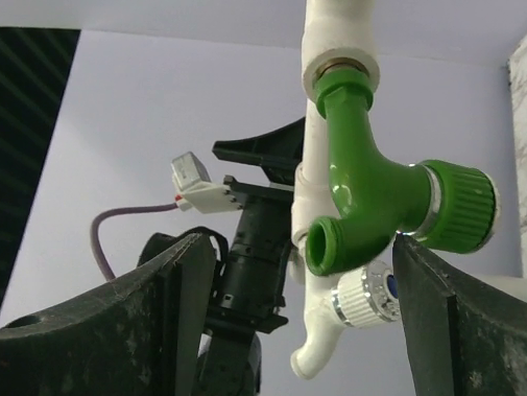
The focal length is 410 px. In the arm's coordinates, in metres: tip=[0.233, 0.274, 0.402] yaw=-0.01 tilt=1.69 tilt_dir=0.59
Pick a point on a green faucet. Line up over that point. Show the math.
Green faucet: at (370, 185)
Going straight down, the gripper lands at: (359, 254)
Error right in the picture ≈ 0.025 m
Error up in the picture ≈ 0.000 m
Picture right, in the arm's axes = (cos(yaw), sin(yaw)) = (cos(-0.01), sin(-0.01)) = (1.000, -0.010)
Picture up, in the arm's axes = (-sin(yaw), cos(yaw)) = (0.010, 1.000)
Move = error right × picture right + error up × picture up = 0.025 × (1.000, -0.010) + 0.000 × (0.010, 1.000) = (0.025, 0.000) m
Target = tip + move = (0.233, 0.274) + (0.025, 0.000) = (0.258, 0.274) m
Length of the move = √(0.025² + 0.000²) = 0.025 m
Already lined up (within 0.02 m)? 0.025 ≥ 0.02, so no
